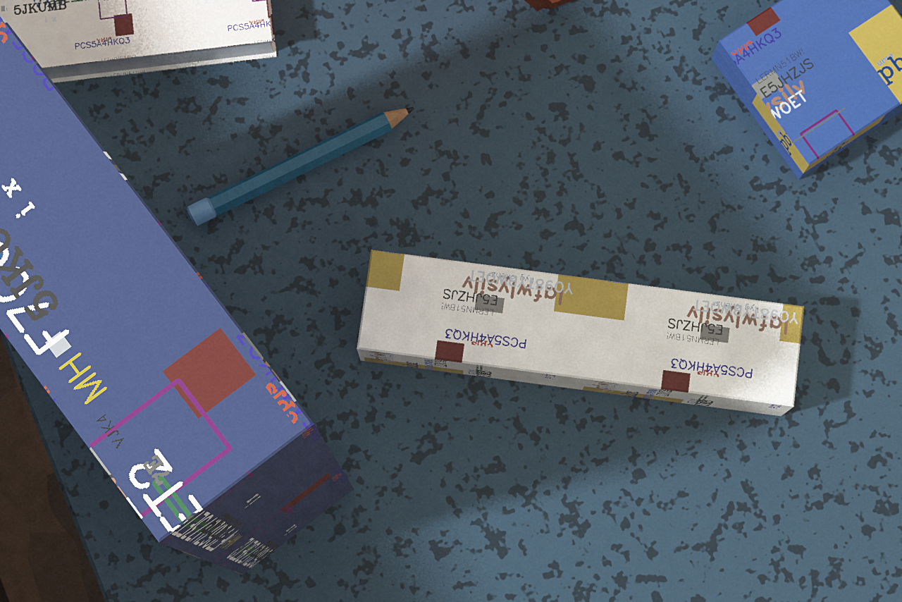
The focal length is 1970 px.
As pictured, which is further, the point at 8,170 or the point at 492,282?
the point at 492,282

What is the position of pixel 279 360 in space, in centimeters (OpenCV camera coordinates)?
(-7.8, 2.7, 89.7)

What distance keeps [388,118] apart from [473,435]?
0.152m

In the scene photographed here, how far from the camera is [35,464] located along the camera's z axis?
166.9cm

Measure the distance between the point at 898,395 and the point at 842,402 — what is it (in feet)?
0.085

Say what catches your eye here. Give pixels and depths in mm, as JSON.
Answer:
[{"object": "box", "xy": [581, 333], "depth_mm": 862}]

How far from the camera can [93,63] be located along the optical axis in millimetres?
905

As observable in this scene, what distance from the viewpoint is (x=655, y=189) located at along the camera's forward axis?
911 millimetres

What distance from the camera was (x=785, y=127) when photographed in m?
0.886

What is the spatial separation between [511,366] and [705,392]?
85 mm

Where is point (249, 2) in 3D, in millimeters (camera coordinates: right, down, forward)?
(-92, -137, 901)

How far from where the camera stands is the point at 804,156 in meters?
0.884

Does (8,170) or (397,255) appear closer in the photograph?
(8,170)

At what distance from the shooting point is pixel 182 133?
916 mm

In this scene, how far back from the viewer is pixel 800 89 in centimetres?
88.9

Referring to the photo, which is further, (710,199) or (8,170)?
(710,199)

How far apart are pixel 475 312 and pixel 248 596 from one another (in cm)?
16.3

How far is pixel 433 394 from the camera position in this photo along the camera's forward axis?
2.933 ft
